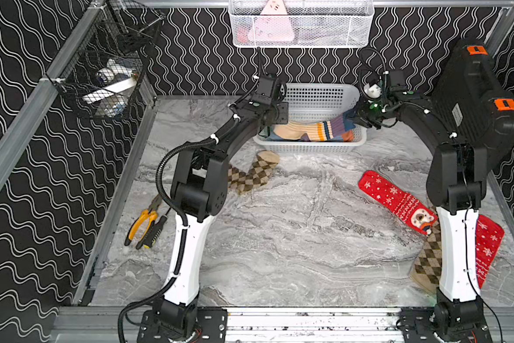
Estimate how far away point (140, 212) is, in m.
0.925
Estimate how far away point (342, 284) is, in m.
0.821
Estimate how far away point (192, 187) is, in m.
0.609
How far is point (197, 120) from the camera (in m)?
1.168
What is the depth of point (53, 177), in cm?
75.5
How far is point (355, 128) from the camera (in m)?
1.016
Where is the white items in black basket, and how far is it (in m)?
(112, 96), 0.744 m
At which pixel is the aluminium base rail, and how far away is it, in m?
(263, 326), 0.772 m
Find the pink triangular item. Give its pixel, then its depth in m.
(274, 24), 0.878 m
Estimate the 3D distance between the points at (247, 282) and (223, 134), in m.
0.411
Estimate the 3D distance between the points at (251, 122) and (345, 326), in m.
0.530
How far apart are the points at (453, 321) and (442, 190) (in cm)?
27.5
